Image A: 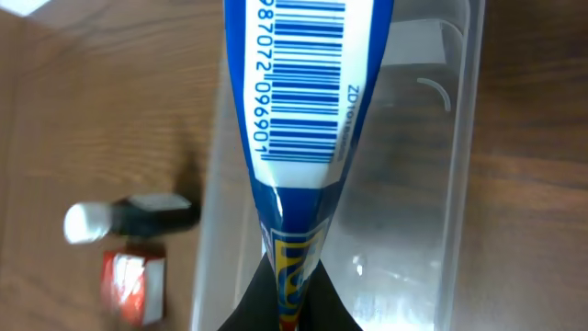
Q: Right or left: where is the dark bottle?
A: Left.
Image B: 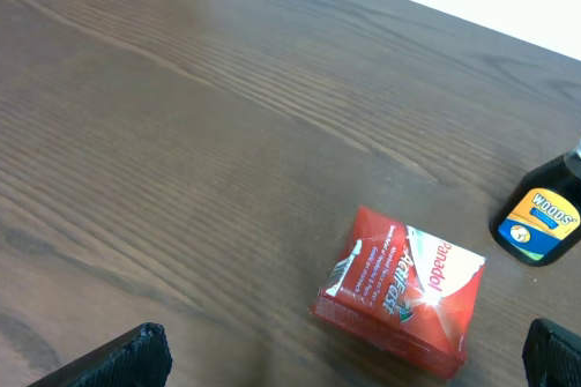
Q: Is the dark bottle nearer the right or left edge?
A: Right.
